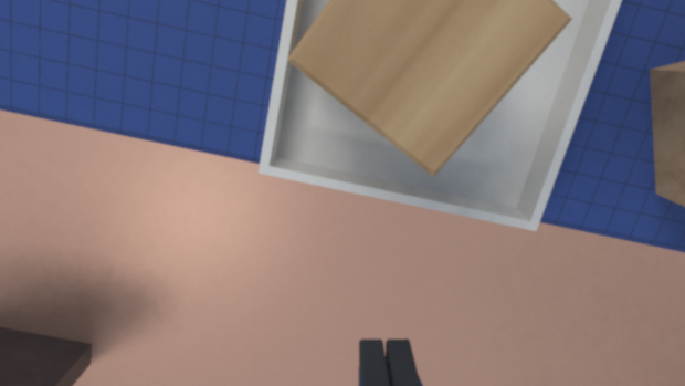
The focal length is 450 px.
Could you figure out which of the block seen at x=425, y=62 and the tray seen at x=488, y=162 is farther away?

The tray sits farther back.

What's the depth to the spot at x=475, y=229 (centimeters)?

Estimated at 117.0 cm.

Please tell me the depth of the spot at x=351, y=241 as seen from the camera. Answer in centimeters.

118.3 cm from the camera.

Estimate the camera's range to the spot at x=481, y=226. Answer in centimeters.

I'd estimate 116.8 cm.

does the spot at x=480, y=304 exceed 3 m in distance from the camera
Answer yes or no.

no

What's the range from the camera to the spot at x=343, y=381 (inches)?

About 51.7 in from the camera.

